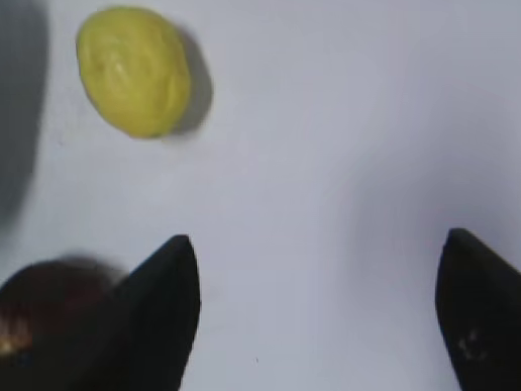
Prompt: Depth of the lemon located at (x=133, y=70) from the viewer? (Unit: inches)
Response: 11.1 inches

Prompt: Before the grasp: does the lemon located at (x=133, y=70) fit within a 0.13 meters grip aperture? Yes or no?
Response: yes

